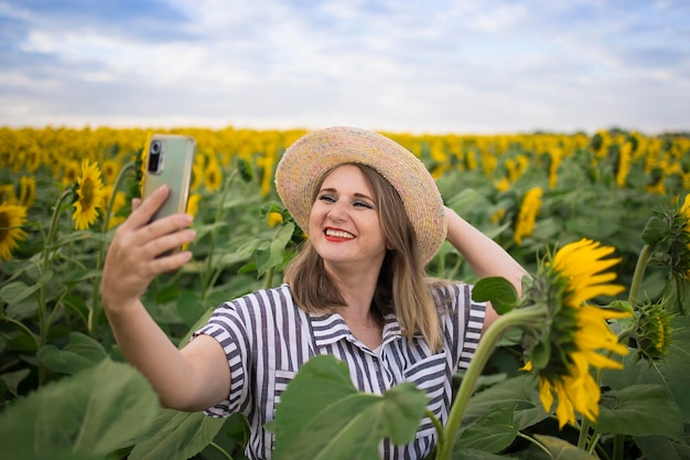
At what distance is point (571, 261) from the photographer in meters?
1.09

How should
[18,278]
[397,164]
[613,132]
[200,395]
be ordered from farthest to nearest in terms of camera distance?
[613,132] → [18,278] → [397,164] → [200,395]

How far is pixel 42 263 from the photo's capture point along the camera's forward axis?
111 inches

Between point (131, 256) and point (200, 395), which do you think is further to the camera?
point (200, 395)

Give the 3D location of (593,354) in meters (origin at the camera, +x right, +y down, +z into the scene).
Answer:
(0.39, 0.20, 1.04)

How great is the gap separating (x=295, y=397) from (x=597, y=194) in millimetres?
4792

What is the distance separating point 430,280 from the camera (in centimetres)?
207

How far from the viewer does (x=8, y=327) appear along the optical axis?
9.38 feet

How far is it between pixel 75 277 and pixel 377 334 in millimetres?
1544

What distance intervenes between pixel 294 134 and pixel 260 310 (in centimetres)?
1309

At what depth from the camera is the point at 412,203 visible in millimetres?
1872

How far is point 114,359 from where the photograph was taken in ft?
8.19

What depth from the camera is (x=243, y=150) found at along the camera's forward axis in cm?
1120

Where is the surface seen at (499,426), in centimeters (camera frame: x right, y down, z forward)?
(35, 45, 150)

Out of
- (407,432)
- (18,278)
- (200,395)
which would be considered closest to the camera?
(407,432)

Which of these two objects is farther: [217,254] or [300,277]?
[217,254]

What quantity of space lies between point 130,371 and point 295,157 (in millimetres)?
1114

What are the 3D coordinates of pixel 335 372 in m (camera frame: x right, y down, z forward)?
(-0.02, 0.25, 1.14)

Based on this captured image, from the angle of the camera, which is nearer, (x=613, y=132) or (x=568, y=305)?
(x=568, y=305)

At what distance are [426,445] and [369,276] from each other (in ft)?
1.58

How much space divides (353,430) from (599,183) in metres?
5.46

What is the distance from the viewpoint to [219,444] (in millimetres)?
2121

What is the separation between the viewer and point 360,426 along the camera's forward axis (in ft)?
3.40
